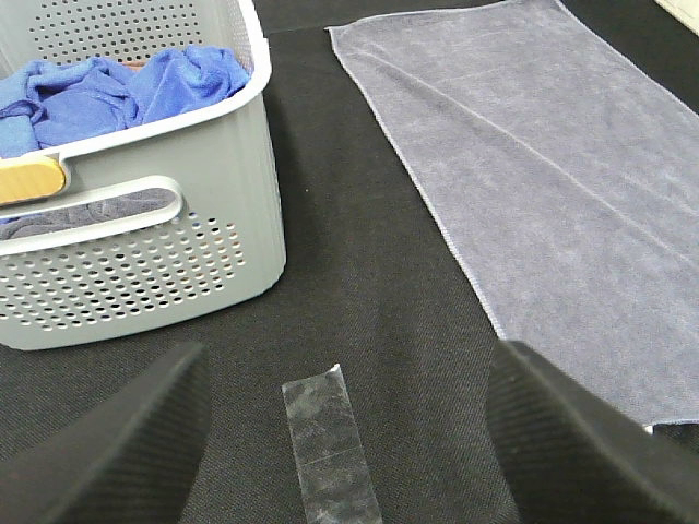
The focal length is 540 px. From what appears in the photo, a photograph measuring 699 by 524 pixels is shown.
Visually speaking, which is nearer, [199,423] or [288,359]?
[199,423]

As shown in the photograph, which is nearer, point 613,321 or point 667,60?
point 613,321

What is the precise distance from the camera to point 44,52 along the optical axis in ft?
1.897

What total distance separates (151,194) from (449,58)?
0.462m

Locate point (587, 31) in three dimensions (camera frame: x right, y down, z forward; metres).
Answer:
(0.306, -0.265, 0.696)

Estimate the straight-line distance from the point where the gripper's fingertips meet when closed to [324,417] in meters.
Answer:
0.267

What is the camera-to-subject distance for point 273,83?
641 mm

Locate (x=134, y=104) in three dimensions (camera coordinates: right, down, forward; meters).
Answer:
(-0.191, -0.120, 0.487)

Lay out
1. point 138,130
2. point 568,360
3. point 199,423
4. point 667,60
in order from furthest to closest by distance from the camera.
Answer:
point 667,60
point 568,360
point 138,130
point 199,423

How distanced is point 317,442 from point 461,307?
15.2 cm

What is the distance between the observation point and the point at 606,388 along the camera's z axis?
378 mm

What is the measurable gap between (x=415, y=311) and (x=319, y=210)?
0.139 meters

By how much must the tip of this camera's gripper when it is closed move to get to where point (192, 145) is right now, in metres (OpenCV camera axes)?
(-0.086, -0.083, 0.180)

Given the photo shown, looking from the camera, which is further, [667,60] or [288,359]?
[667,60]

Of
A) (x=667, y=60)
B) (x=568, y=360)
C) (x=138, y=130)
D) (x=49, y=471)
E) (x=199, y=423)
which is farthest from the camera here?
(x=667, y=60)

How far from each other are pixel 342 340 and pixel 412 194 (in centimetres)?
16.8

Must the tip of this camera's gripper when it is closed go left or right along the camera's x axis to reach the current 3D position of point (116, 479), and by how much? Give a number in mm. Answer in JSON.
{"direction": "left", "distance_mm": 32}

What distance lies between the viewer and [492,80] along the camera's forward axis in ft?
2.068

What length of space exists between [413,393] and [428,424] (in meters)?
0.023

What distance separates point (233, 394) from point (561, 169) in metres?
0.366

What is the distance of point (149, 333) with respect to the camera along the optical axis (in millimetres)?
420

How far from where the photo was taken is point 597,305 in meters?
0.422

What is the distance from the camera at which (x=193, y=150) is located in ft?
0.995

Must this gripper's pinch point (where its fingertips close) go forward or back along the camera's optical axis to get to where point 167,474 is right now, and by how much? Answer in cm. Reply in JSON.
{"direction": "back", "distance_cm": 2.5}

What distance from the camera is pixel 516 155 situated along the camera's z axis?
54.1cm

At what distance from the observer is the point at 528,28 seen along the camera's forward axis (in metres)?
0.705

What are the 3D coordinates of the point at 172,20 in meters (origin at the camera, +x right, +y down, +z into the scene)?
(-0.192, -0.238, 0.594)
